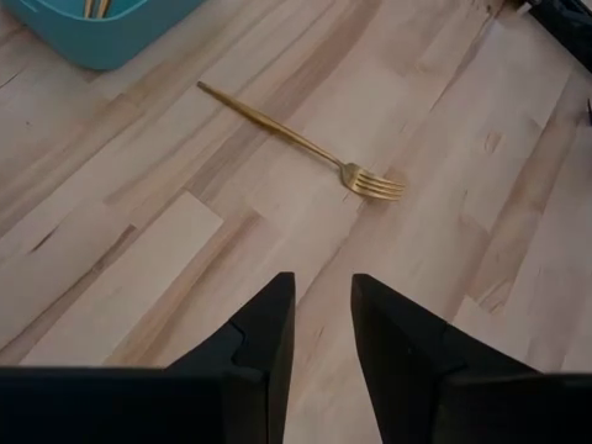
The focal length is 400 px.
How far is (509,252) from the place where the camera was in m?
0.444

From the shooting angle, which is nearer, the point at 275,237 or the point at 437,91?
the point at 275,237

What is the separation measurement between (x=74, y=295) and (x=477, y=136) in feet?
1.474

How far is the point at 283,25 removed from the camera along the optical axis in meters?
0.419

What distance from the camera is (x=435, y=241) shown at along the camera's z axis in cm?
41.3

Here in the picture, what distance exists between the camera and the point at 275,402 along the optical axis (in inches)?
2.81

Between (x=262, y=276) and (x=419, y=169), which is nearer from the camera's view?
(x=262, y=276)

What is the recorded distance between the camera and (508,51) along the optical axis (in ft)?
1.778

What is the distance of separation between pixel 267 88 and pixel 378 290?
1.106 ft

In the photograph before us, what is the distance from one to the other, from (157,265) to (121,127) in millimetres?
121

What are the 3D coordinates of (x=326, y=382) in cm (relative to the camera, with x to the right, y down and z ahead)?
(2.5, 13.5, 33.4)

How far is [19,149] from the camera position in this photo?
0.982 feet

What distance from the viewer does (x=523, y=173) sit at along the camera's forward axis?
48.5 cm

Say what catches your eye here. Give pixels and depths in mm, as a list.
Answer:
- gold fork (354, 178): 390 mm

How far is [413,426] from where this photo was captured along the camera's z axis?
6.8cm

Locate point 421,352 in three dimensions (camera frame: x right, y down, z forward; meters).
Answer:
(0.020, 0.021, 0.065)

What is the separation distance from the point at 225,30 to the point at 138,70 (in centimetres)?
9.8
